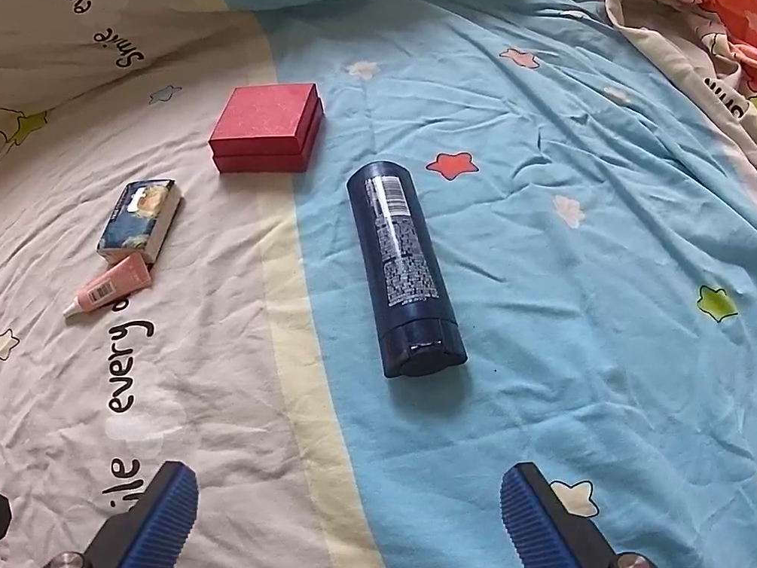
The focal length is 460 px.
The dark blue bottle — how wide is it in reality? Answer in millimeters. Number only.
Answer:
39
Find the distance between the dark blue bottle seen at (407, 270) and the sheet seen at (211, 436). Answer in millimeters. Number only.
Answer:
141
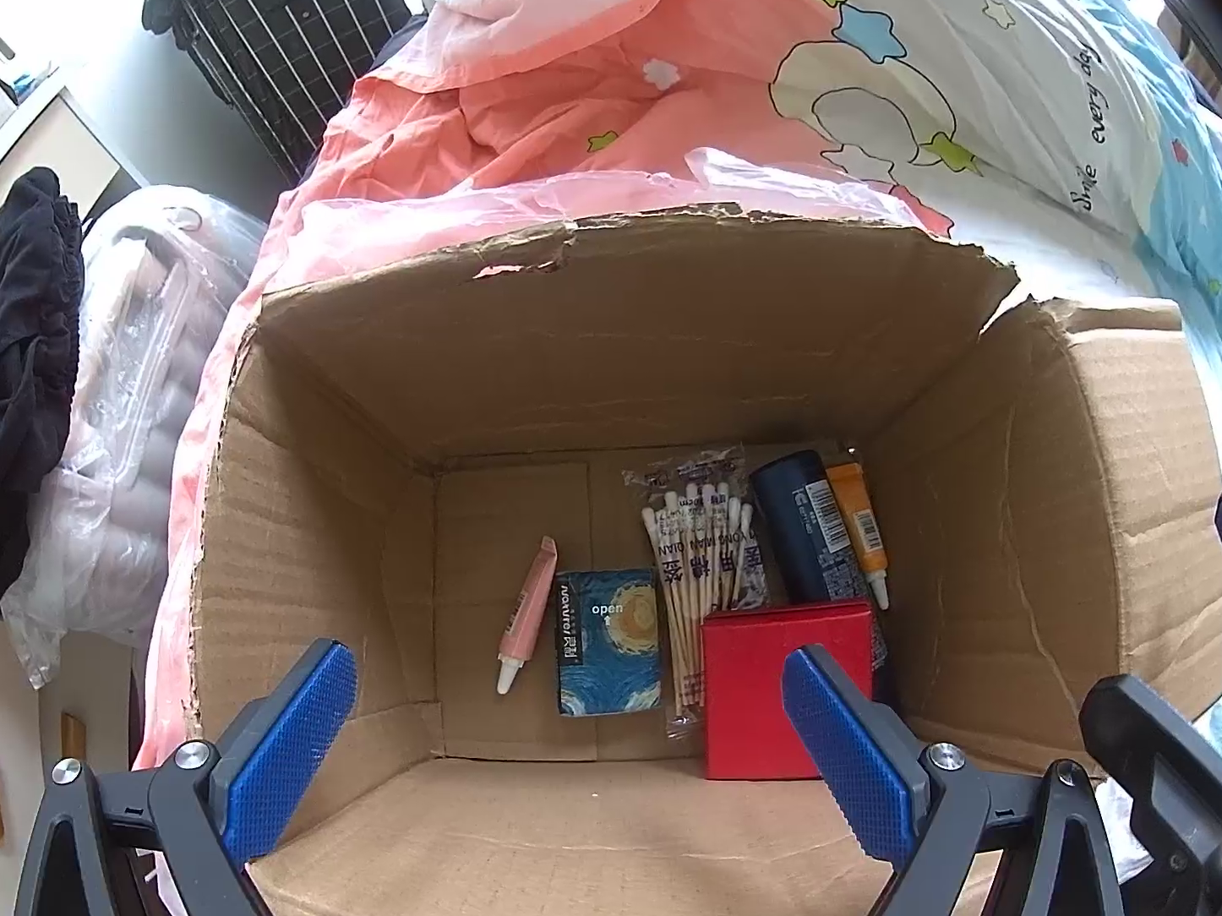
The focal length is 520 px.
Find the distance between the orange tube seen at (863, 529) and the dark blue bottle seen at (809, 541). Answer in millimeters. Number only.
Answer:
44
